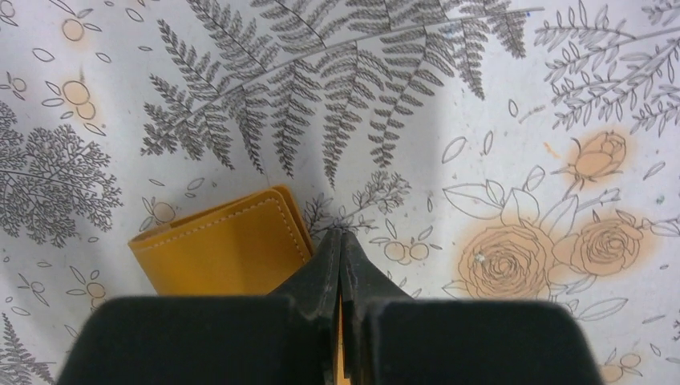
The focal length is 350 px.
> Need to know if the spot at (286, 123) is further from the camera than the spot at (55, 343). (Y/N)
N
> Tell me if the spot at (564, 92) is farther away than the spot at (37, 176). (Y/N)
N
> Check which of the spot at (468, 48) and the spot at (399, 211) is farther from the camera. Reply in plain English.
Of the spot at (468, 48) and the spot at (399, 211), the one with the larger depth is the spot at (399, 211).
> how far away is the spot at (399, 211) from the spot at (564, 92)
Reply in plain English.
The segment joining the spot at (564, 92) and the spot at (399, 211) has a length of 3.0 inches.
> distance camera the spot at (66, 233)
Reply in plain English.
The distance between the lens and the spot at (66, 233) is 6.4 inches.
